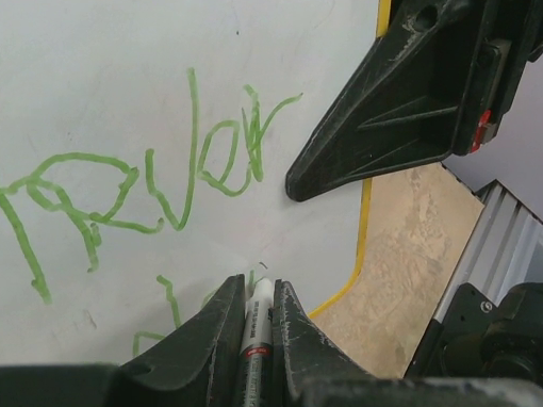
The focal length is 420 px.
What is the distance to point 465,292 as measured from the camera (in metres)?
0.48

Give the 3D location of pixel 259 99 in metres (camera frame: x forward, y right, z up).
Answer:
(0.143, -0.004, 0.035)

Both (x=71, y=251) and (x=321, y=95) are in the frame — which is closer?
(x=71, y=251)

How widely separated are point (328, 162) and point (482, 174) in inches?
21.02

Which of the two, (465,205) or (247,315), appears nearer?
(247,315)

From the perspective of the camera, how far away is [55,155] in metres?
0.11

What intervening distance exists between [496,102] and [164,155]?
0.14 metres

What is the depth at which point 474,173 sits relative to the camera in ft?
2.02

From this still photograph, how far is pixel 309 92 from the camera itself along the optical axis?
0.15 m

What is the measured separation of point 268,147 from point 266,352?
79 mm

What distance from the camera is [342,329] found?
0.41m

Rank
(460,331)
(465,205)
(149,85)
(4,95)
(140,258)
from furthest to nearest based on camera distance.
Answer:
(465,205), (460,331), (140,258), (149,85), (4,95)

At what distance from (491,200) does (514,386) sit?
2.072 feet

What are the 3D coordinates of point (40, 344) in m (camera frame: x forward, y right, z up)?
(0.132, -0.074, -0.045)

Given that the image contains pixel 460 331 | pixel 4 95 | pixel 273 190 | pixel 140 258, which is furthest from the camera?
pixel 460 331

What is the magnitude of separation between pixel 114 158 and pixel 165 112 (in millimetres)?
20

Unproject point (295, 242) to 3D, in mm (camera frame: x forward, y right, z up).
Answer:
(192, 11, -18)

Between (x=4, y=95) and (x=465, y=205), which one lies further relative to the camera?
(x=465, y=205)

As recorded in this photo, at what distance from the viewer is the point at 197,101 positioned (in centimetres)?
13.0

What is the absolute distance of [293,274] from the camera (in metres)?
0.20

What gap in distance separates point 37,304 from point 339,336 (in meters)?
0.33

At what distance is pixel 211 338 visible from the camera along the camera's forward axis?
88 millimetres

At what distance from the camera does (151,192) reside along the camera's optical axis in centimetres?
13.4
